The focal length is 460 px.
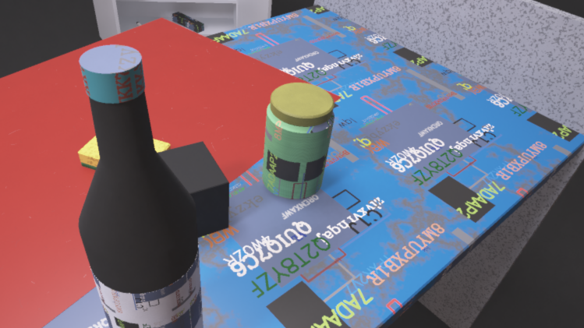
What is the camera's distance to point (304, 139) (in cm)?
52.2

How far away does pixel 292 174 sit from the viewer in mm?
556

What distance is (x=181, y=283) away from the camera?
1.036 ft

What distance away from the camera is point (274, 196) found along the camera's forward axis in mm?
593

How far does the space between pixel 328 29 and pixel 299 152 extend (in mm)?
541

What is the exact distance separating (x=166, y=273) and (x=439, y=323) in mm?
1067

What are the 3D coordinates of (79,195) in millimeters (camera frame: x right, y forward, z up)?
(-263, 560, -39)

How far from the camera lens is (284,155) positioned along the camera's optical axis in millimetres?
540

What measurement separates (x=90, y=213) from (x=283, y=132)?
0.916 ft

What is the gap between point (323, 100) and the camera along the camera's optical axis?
53.5cm

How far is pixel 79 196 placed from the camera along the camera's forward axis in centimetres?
55.9

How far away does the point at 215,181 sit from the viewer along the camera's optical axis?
49.5 centimetres

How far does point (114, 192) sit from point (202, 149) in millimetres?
273

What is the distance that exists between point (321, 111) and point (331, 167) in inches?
5.88

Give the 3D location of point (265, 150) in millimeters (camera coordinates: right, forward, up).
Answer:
(-33, 568, 16)

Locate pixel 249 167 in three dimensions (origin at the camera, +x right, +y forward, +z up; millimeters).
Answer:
(-59, 631, -4)

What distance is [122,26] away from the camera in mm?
2271

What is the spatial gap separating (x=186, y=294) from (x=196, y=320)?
51 mm
